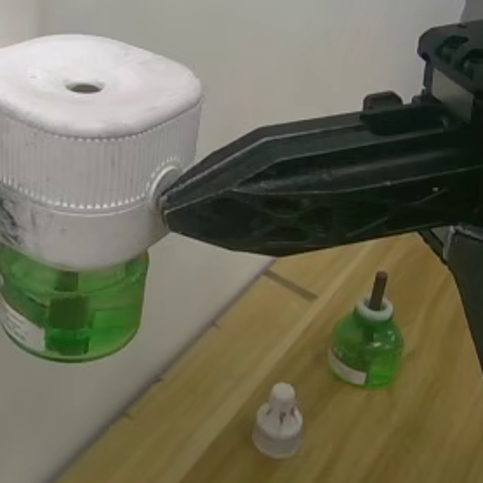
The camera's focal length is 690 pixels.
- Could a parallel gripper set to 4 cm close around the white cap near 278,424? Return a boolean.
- true
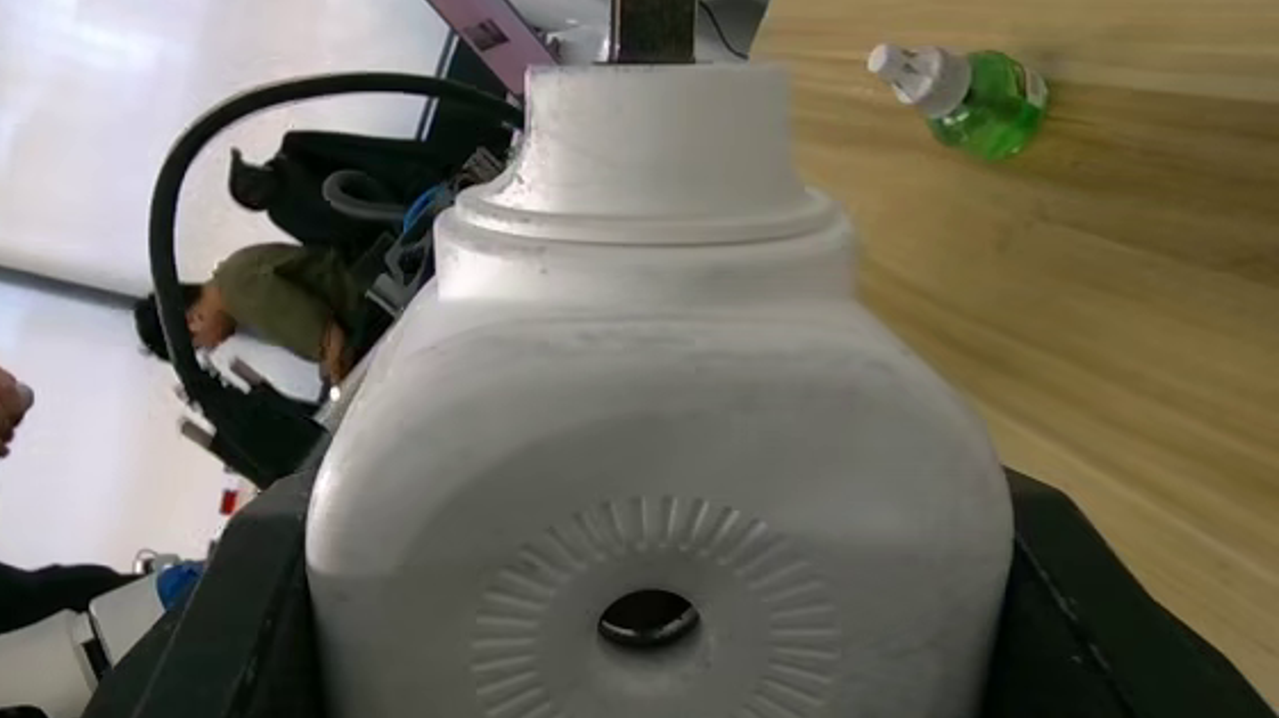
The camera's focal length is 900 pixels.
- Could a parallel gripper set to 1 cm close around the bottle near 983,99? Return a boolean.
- false
